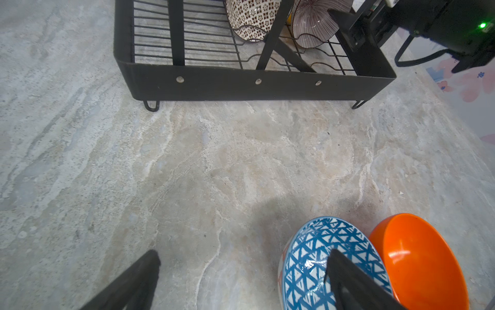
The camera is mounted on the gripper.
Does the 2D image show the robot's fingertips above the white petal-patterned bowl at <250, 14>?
No

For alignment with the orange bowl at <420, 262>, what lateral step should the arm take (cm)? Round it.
Right: 23 centimeters

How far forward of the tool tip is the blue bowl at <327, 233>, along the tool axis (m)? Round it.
0.08 meters

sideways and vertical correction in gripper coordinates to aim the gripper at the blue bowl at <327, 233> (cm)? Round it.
Right: 10 centimeters and down: 8 centimeters

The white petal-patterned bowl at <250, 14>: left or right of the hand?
Right

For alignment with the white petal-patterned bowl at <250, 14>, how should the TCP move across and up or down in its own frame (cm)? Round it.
Right: 2 centimeters and up: 17 centimeters

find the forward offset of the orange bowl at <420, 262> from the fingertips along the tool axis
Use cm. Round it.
8 centimeters

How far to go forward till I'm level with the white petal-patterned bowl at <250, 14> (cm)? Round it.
34 centimeters

